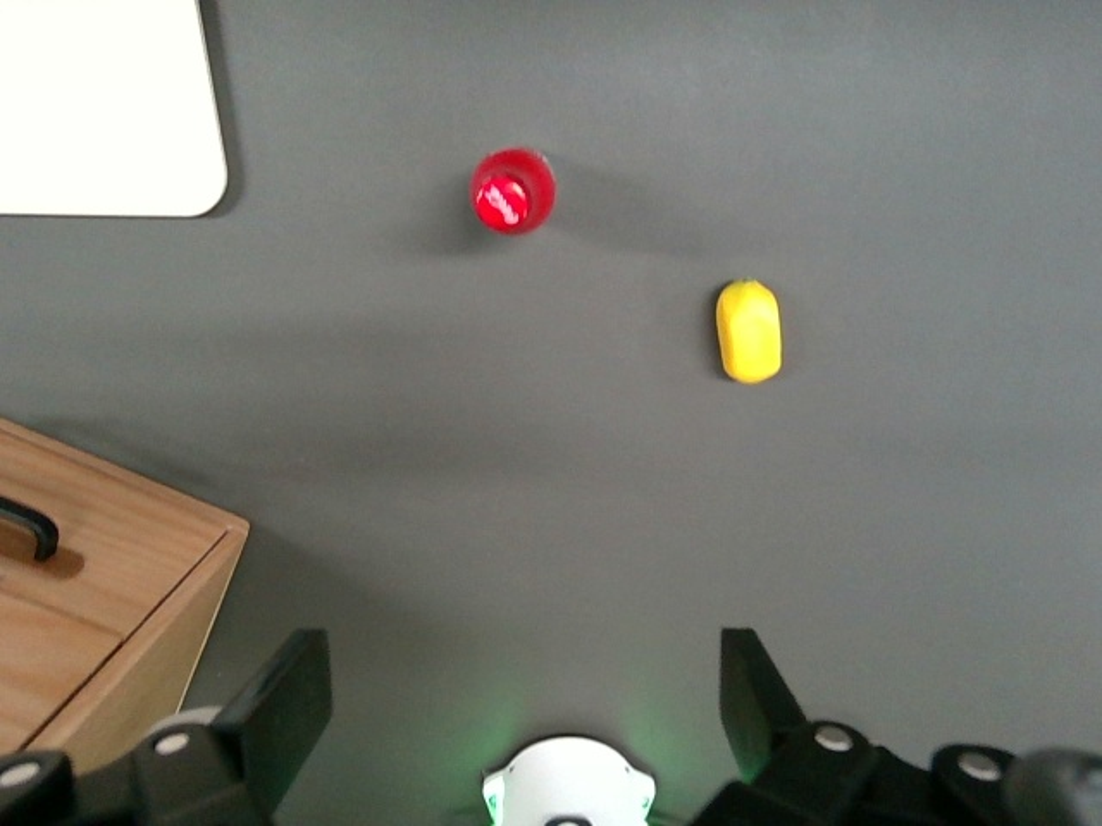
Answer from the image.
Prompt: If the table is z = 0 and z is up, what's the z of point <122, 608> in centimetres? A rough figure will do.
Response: It's 15 cm up.

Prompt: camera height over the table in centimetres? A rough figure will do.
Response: The camera is at 53 cm.

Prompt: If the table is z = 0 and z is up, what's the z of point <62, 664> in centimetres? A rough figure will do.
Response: Its height is 21 cm.

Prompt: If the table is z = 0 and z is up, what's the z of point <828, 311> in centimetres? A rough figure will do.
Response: Its height is 0 cm.

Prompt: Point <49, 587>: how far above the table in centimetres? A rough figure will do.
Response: It's 15 cm up.

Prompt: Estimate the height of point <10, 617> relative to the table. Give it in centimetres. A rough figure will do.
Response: It's 19 cm up.

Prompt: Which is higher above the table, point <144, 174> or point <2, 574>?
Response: It's point <2, 574>.

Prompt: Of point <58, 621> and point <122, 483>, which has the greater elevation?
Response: Point <58, 621> is higher.

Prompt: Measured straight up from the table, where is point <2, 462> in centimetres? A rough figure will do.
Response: Its height is 5 cm.

